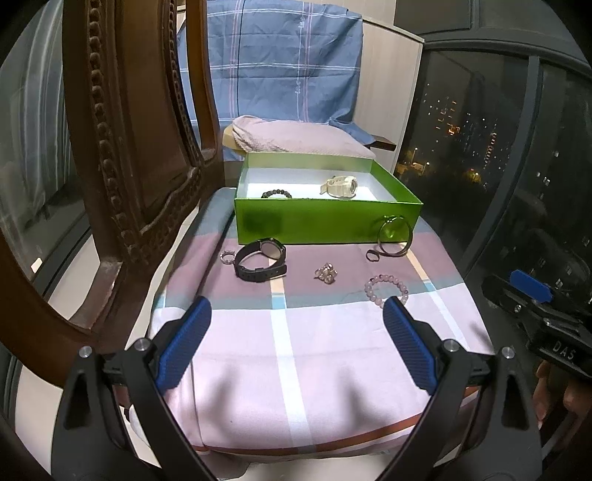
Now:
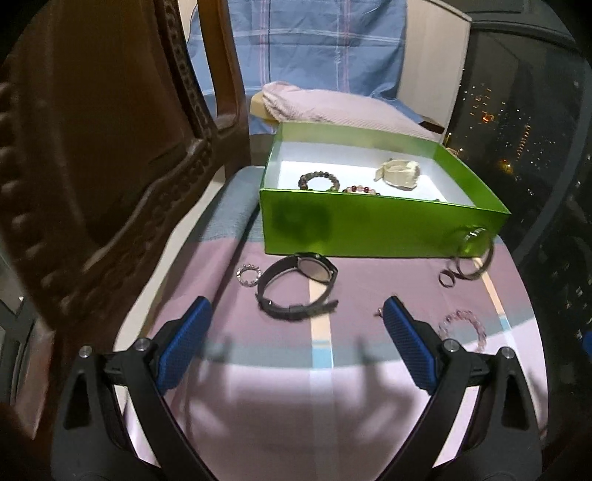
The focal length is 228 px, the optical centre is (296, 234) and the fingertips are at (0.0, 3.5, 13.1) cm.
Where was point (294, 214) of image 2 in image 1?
[259, 217]
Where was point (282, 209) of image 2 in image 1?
[250, 215]
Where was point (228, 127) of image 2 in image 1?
[210, 158]
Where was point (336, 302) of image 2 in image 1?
[287, 269]
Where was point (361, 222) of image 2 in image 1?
[306, 222]
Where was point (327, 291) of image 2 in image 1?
[279, 261]
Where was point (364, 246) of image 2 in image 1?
[306, 236]
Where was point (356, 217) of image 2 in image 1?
[302, 218]
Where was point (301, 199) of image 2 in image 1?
[264, 206]
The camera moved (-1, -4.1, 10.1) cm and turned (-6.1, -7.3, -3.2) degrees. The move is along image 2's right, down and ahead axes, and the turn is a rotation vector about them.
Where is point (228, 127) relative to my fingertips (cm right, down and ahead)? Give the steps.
In image 1: (210, 158)
Lens distortion: too large to triangulate
Depth ≈ 22.3 cm
Right of the camera ≈ -7.5 cm
Down from the camera ≈ -11.8 cm
From the fingertips = (right, down, depth) - fingertips = (-7.5, -11.8, 22.3) - (0.0, 3.5, 13.1) = (-7.5, -15.3, 9.2) cm
If I closed now, would that point be between the fingertips? no
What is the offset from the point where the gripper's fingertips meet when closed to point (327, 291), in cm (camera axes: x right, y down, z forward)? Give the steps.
In image 1: (279, 261)
Lens distortion: small
Without the rotation = (279, 261) rotated by (6.1, 7.3, 3.2) degrees = (307, 236)
Disparity in y = 236 - 291 = -55 px
Pixels from centre = 236 - 234 = 2 px
Depth = (focal length * move down - pixels from centre * move ahead) / disparity = (228 * (-4.1) - 2 * 10.1) / (-55) = (-934.8 - 20.2) / (-55) = -955 / (-55) = 17.4 cm
Right of the camera ≈ 2.5 cm
Down from the camera ≈ 4.5 cm
From the fingertips = (right, down, depth) - fingertips = (2.5, 4.5, 17.4) - (0.0, 3.5, 13.1) = (2.5, 1.0, 4.3) cm
If I closed now, would that point be between the fingertips? no
